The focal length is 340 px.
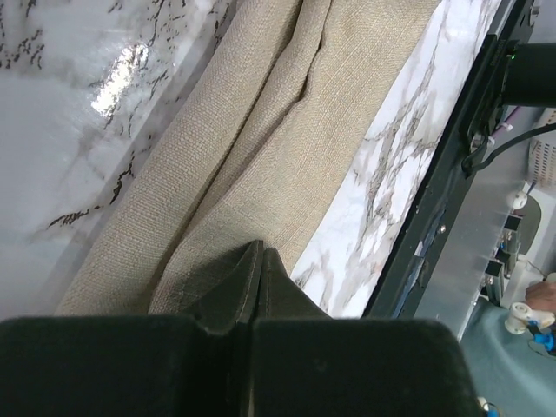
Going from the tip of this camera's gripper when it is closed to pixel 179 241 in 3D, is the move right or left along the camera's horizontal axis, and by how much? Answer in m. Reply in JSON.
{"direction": "left", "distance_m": 0.029}

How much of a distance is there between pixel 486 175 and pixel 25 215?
0.529 metres

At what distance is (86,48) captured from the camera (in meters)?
0.089

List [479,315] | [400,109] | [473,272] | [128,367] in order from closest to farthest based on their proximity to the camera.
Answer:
1. [128,367]
2. [400,109]
3. [473,272]
4. [479,315]

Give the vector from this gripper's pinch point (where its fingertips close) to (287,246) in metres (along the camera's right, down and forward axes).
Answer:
(0.010, -0.003, 0.010)

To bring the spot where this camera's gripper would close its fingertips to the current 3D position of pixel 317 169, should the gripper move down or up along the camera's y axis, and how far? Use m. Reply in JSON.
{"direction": "up", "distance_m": 0.038}

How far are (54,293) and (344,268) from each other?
0.580 ft

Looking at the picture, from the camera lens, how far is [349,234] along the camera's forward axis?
228 millimetres

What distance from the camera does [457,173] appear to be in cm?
36.8

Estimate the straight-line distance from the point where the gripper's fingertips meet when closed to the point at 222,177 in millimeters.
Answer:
44

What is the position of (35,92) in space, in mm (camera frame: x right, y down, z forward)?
(-61, -30, 83)

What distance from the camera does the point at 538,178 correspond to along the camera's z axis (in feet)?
2.365

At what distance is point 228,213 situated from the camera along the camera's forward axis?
12.3cm

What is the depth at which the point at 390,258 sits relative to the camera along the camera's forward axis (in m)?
0.303

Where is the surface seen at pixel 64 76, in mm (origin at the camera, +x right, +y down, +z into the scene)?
(-56, -35, 87)

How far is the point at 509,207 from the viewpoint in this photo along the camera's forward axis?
72.3 centimetres

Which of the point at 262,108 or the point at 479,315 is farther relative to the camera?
the point at 479,315

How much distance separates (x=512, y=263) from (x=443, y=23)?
82.0 cm

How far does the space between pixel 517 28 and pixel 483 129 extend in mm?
111

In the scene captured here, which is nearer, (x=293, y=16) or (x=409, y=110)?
(x=293, y=16)

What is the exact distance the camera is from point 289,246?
0.161 m

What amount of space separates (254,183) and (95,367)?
0.327 feet

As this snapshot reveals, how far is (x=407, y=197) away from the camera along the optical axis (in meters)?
0.287

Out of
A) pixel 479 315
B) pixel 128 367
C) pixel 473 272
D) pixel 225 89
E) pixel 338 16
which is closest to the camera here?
pixel 128 367

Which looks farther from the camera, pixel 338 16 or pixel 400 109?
pixel 400 109

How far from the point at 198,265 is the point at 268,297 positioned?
0.044 meters

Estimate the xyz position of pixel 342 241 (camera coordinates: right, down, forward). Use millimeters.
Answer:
(41, 19, 223)
